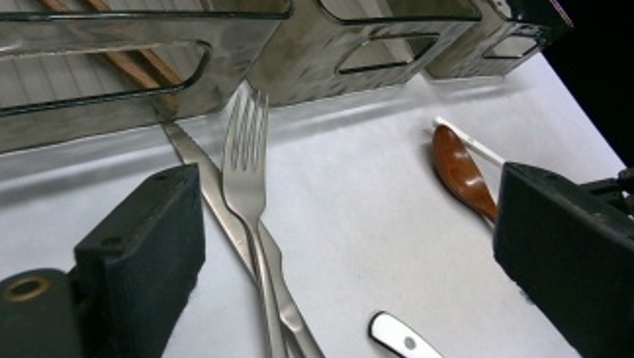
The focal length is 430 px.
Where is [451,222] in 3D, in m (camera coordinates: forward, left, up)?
(0.294, -0.092, -0.029)

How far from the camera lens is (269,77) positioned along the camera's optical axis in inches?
9.06

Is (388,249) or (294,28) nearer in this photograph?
(294,28)

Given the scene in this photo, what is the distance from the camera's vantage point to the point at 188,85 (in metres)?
0.187

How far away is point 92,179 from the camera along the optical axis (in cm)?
18.0

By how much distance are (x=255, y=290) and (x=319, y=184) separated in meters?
0.075

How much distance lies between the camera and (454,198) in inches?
12.10

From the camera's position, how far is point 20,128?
0.154 metres

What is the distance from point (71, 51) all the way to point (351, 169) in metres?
0.169

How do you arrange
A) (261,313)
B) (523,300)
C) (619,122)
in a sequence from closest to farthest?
(261,313) < (523,300) < (619,122)

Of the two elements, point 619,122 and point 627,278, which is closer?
point 627,278

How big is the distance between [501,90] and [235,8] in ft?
1.048

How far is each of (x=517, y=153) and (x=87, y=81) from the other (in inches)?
13.78

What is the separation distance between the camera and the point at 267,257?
205 millimetres

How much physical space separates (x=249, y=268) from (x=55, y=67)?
0.421 feet

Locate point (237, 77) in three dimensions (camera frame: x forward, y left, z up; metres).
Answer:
(0.203, 0.038, 0.049)

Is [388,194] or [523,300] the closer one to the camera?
[388,194]

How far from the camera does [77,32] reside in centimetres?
12.5

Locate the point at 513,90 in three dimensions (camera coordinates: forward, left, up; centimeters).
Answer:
(44.4, -20.8, 9.3)

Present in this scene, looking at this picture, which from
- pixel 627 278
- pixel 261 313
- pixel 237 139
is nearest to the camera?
pixel 627 278

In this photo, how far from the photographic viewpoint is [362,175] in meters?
0.268

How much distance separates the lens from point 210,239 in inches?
7.73

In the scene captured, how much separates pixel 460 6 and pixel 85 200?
26.6cm
